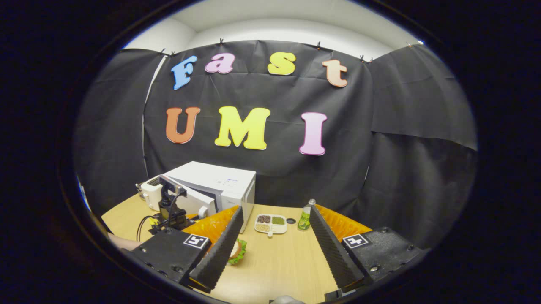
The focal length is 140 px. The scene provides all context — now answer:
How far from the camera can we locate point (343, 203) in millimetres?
871

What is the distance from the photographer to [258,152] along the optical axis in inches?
34.92

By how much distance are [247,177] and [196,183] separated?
0.264 metres

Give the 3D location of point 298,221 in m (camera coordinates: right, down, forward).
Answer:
(0.149, 0.421, 0.670)

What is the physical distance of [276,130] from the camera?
85.7 cm

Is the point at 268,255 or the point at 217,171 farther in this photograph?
the point at 217,171

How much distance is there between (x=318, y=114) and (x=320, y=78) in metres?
0.312

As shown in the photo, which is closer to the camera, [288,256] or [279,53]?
[288,256]

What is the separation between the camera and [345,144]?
804 mm

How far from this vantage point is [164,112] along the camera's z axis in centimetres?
81.1

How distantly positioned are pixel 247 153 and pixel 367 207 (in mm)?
959

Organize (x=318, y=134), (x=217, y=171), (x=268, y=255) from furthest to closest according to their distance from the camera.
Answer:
(x=318, y=134) > (x=217, y=171) > (x=268, y=255)

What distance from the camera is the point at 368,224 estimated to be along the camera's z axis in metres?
0.649

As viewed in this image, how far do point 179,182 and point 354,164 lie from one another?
1.034 metres

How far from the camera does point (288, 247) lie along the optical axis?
459 millimetres

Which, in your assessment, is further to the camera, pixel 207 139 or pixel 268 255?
pixel 207 139

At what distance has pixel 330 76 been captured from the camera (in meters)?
0.738

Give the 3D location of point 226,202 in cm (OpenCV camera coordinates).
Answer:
(-17.1, 20.2, 46.5)

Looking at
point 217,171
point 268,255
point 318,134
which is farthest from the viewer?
point 318,134

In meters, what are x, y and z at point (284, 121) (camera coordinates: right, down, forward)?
(0.081, -0.249, 0.848)

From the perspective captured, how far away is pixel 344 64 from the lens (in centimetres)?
69.5

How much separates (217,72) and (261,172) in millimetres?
904

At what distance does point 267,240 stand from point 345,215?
74.4cm
